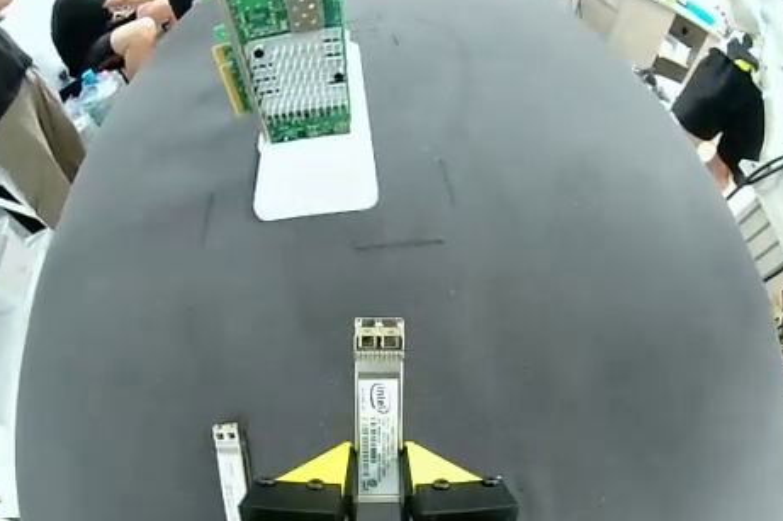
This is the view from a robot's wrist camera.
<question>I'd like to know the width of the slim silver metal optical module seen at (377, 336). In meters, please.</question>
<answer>0.014</answer>
